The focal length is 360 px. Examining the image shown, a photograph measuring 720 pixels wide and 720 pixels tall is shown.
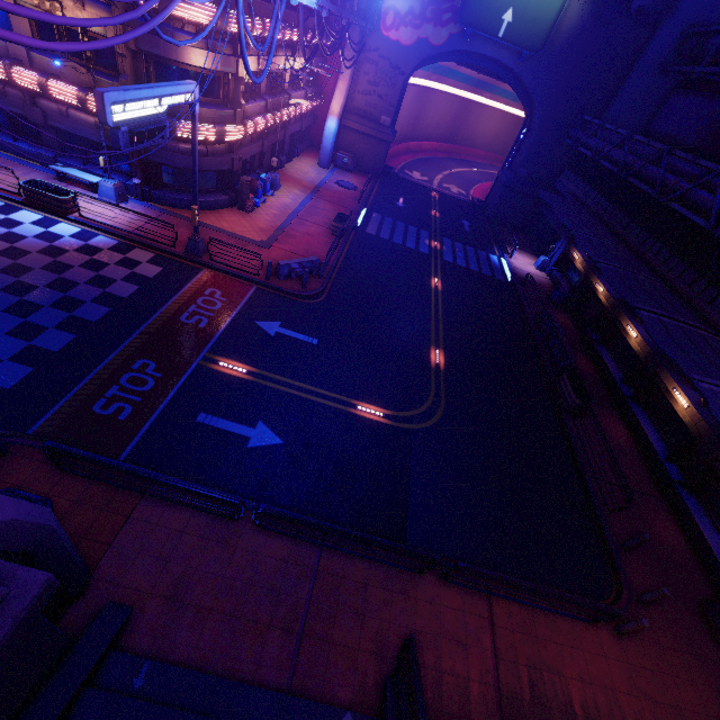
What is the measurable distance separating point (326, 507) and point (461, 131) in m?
67.6

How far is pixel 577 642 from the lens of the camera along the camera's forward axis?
33.0 ft

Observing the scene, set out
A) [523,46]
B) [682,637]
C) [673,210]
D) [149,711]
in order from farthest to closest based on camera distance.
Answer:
[523,46] → [673,210] → [682,637] → [149,711]

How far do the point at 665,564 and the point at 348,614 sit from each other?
11.8 m

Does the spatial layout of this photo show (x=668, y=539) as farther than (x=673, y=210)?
No

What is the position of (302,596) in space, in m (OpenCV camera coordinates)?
(-1.45, 5.92, 8.99)

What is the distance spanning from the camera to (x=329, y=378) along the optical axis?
15.0m

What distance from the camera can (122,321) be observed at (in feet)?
46.0

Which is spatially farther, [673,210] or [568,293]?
[568,293]

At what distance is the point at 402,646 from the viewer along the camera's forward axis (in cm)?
834

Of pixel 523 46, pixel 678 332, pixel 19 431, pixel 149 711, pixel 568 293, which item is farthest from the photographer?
pixel 523 46

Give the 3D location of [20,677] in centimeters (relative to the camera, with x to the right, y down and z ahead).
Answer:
(-521, 488, 553)

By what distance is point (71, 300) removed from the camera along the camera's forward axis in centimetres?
1404

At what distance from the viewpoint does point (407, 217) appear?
31984 mm

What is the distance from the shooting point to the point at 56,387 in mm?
11320

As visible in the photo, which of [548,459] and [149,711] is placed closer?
[149,711]

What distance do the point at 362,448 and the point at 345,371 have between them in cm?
379

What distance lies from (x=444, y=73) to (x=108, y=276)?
51789 millimetres

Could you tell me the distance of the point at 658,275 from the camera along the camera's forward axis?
19156mm

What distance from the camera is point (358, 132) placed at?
35375 millimetres

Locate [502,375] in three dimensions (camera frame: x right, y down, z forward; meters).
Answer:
(7.39, 0.79, 18.69)

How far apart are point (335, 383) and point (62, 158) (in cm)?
2053

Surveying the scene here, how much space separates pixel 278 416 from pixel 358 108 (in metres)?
34.0
